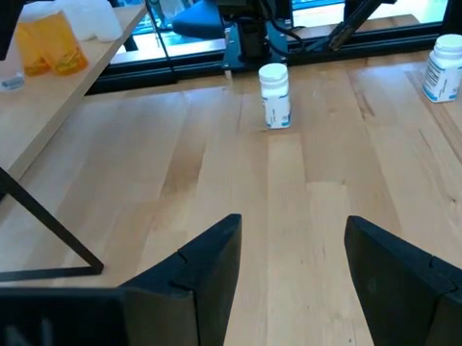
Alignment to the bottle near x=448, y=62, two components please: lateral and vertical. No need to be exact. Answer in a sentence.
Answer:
The in-plane displacement between the gripper axis and the bottle near x=448, y=62 amounts to 24 cm to the right and 6 cm up.
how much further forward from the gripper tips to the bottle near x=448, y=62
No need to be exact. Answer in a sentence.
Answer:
The approach-axis offset between the TCP and the bottle near x=448, y=62 is 36 cm.
